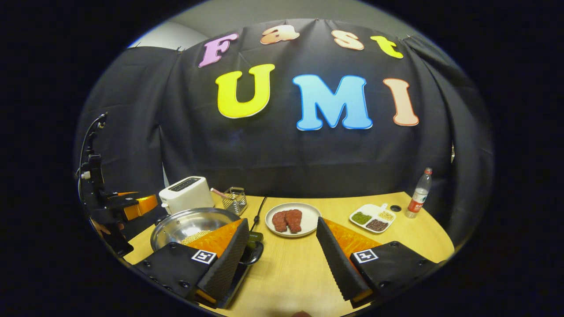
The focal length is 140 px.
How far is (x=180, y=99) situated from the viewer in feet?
2.202

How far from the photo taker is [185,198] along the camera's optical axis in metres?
0.404

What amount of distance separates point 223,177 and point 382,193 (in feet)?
2.972

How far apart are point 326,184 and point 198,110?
85.4cm

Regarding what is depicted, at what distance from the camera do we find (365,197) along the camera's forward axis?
600mm

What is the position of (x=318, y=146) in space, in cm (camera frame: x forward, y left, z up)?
(64.0, -16.7, 8.2)

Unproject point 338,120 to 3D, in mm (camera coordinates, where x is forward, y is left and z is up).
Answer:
(589, -253, 216)

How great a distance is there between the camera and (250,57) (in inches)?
22.81

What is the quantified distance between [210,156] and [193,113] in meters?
0.331

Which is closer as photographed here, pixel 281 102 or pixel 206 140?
pixel 281 102

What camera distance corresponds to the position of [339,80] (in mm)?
538

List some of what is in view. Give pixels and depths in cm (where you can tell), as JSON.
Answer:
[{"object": "wooden table", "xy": [396, 237]}, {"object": "pot", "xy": [180, 224], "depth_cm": 29.5}, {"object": "bottle", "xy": [418, 193]}, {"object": "cooktop", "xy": [233, 281]}, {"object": "plate", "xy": [309, 220], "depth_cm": 48.5}]

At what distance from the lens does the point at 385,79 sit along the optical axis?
1.556 feet

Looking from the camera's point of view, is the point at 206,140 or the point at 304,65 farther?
the point at 206,140

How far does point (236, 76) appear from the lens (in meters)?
0.602

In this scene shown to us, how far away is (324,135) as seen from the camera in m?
0.623

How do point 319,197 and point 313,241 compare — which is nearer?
point 313,241

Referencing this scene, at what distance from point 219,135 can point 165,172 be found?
542 millimetres
